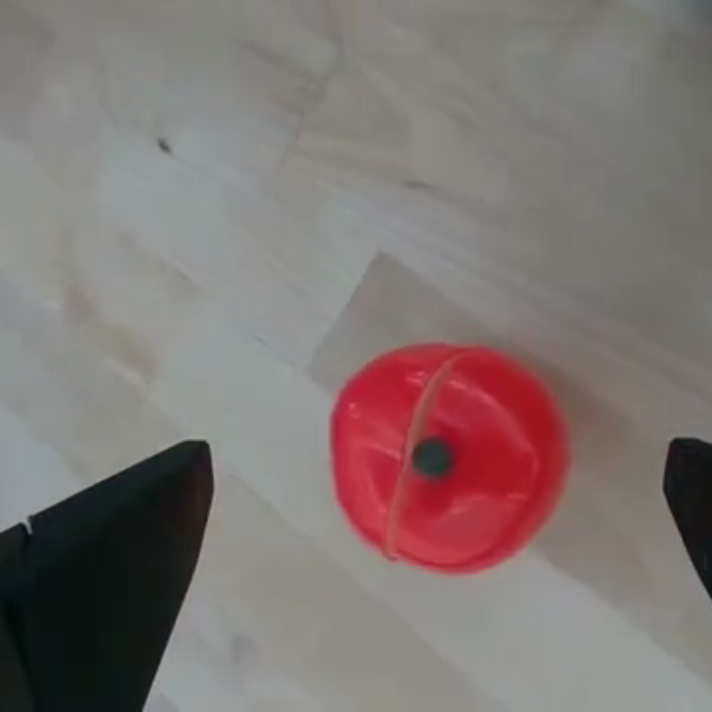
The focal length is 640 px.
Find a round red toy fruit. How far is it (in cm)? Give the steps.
Location: (449, 432)
Edge pixels: (333, 458), (566, 458)
Size in pixels = 566 − 333 = 233 px
Actual size ≈ 5.5 cm
Depth = focal length × actual size ÷ size in pixels = 640 × 5.5 ÷ 233 = 15.1 cm
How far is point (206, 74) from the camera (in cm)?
22.6
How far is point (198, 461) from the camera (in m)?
0.101
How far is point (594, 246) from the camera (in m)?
0.176
